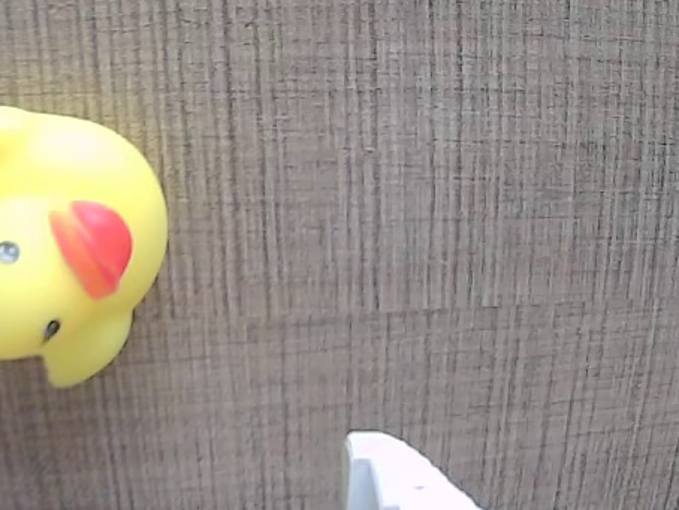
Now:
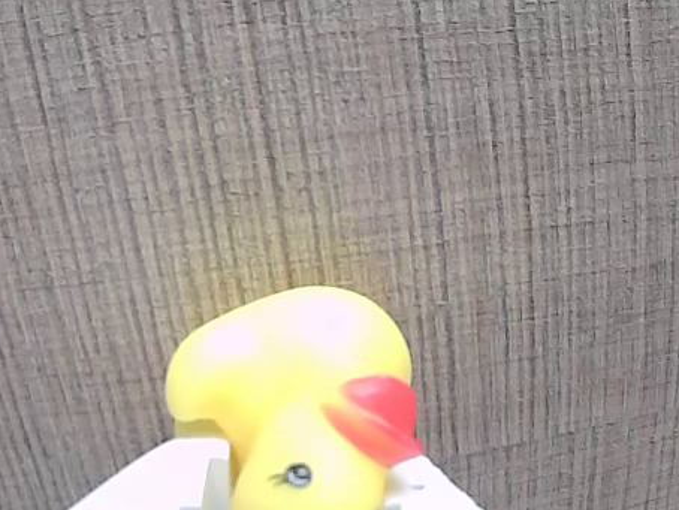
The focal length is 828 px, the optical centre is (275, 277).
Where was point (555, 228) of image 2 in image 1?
[486, 91]
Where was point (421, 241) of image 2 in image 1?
[353, 83]
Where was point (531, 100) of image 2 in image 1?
out of view
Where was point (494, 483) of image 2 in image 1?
[413, 350]
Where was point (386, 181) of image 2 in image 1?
[325, 23]
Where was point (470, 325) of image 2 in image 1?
[397, 175]
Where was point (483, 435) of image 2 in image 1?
[405, 295]
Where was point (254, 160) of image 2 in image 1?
out of view
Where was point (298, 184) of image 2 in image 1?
[244, 15]
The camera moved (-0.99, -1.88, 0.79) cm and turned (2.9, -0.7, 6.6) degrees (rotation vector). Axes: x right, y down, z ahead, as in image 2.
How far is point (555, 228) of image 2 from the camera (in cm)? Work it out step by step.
In image 1: (486, 91)
Lens distortion: too large to triangulate
Estimated depth: about 11.2 cm
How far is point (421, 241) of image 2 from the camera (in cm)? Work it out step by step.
In image 1: (353, 83)
Lens distortion: small
Without the rotation = (353, 83) rotated by (-2.9, 0.7, -6.6) degrees = (342, 118)
Parallax in y = 118 - 241 = -123 px
Pixels from centre = 118 - 277 = -159 px
Depth = (focal length * move down - pixels from centre * move ahead) / parallax = (828 * (-1.88) - (-159) * 0.79) / (-123) = (-1556.64 - (-125.61)) / (-123) = -1431.03 / (-123) = 11.6 cm
